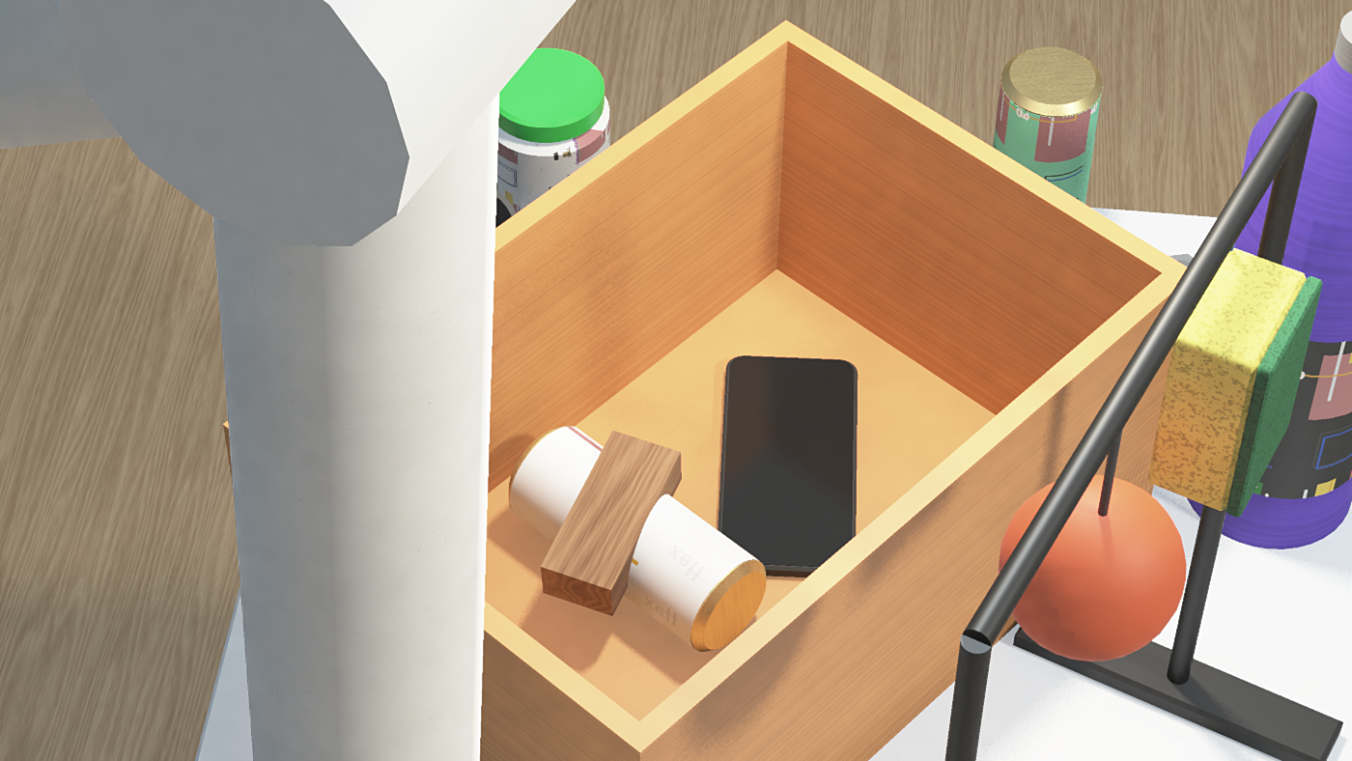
The distance from the phone at 789,460 to the sponge at 1233,381 is 0.46m.
Weighing the can at 667,553 against the sponge at 1233,381 for camera distance, the nearer is the sponge.
In the real scene, point 68,702 and the can at 667,553 are separated by 1.01m, point to point.
The phone at 789,460 has a depth from the camera of 1.56m.
The scene depth at point 285,637 is 0.92m.
Straight-line distance, point 1281,505 to the block at 608,522: 0.34m.
The distance from the camera to point 950,207 comes out to 1.52m.
Seen from the camera, the block at 608,522 lies at a depth of 1.47m.
